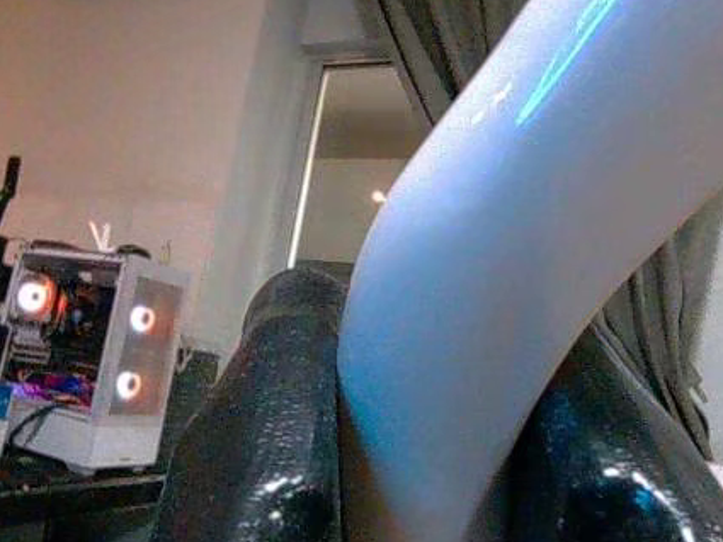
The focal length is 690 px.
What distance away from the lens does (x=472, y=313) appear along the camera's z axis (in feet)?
0.21

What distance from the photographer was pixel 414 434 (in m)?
0.07

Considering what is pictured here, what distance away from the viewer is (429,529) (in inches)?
2.75

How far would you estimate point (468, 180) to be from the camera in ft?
0.19

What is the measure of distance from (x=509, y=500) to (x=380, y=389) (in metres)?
0.02

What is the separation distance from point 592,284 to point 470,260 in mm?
13

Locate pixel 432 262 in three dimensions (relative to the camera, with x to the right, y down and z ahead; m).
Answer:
(0.006, -0.001, 0.061)

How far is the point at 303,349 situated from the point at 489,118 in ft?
0.09

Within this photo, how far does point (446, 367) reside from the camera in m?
0.07

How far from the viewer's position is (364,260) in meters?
0.07

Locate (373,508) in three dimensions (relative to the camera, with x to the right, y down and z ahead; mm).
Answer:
(1, 24, 70)

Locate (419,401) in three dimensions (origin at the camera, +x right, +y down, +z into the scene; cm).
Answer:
(0.5, 1.2, 6.5)

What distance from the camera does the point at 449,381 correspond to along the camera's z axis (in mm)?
65

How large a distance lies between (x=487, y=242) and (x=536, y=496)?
2.3 centimetres

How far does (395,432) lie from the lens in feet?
0.21

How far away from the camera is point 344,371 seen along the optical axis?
0.06 m
